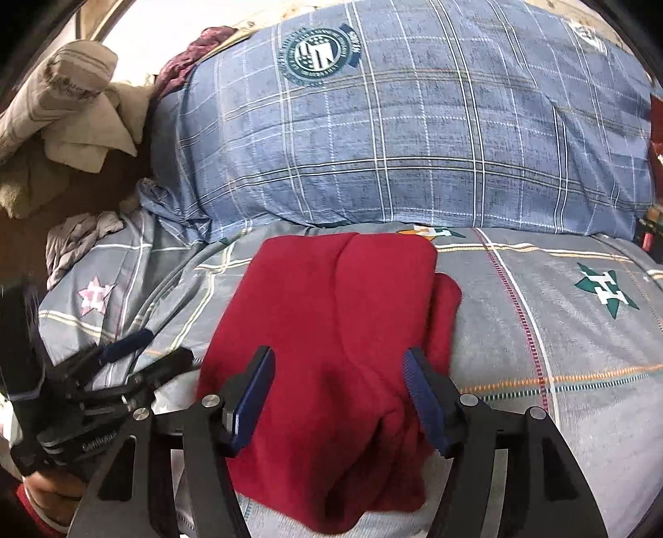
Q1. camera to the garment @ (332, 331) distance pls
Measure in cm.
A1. About 19.0 cm.

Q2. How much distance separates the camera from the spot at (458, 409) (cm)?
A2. About 6.6 cm.

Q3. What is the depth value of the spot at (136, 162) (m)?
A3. About 0.523 m.

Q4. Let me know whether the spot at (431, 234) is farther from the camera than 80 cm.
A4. No.

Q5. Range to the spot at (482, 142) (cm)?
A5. About 32.0 cm.

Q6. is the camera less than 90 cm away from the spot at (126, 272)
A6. Yes.

